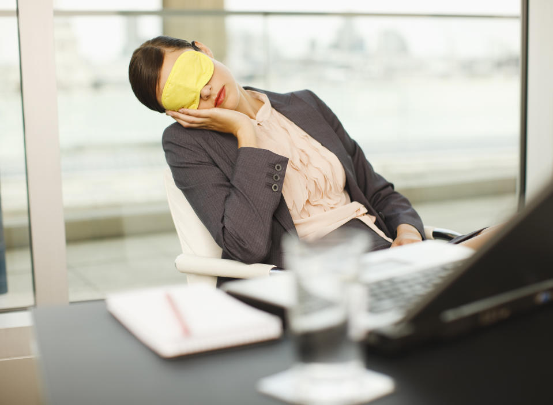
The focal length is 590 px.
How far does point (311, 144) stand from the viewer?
2.11 meters

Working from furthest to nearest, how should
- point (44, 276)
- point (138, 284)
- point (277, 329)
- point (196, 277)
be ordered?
1. point (138, 284)
2. point (44, 276)
3. point (196, 277)
4. point (277, 329)

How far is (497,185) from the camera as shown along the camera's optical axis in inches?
150

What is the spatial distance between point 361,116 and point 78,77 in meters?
1.56

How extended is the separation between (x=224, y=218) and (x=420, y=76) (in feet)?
7.41

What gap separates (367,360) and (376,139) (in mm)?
2848

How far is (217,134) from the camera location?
6.28 ft

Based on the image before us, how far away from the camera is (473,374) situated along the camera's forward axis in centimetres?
63

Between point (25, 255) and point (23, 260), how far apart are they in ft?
0.10

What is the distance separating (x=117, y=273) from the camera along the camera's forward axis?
9.45 ft

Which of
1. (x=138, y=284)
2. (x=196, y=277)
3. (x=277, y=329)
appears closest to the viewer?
(x=277, y=329)

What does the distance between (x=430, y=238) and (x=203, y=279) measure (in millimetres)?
799

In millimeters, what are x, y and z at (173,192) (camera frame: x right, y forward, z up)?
(-330, 1882, 33)

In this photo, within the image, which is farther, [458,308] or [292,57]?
[292,57]

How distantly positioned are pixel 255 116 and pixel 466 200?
218 centimetres

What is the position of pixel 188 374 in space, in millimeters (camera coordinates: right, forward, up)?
(-97, 645, -189)

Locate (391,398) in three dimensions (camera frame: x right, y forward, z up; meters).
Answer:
(0.11, 0.58, -0.20)

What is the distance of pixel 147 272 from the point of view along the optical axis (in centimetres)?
294

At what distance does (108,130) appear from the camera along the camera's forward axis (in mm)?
2744

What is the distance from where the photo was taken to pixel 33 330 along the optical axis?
806mm

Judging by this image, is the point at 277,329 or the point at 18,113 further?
the point at 18,113

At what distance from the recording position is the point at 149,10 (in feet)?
8.79

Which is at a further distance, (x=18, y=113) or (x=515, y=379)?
(x=18, y=113)
